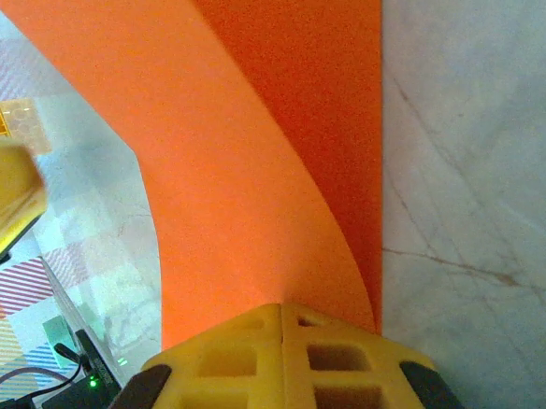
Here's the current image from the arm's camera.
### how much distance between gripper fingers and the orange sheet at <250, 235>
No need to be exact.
3 cm.

